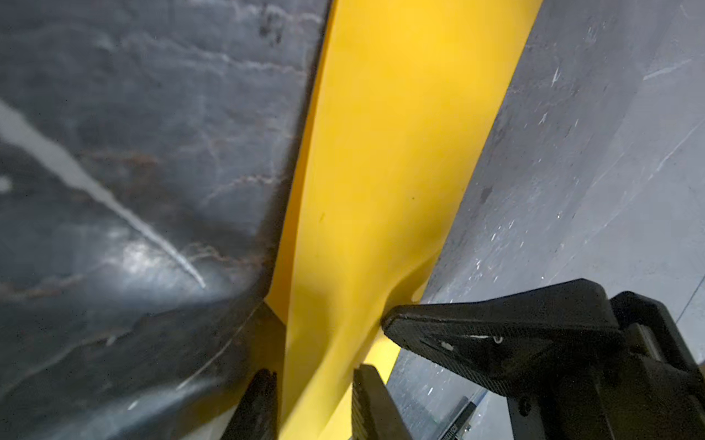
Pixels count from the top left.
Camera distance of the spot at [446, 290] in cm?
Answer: Around 21.4 centimetres
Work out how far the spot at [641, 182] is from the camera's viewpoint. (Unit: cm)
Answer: Around 65.0 centimetres
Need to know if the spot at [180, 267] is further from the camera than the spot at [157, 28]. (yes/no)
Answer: Yes
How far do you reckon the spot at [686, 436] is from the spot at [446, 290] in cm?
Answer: Around 10.4 centimetres
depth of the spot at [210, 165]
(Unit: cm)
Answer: Around 5.9 centimetres
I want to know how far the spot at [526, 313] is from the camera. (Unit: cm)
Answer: Around 14.3 centimetres
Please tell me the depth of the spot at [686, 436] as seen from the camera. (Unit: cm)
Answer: Around 12.3 centimetres
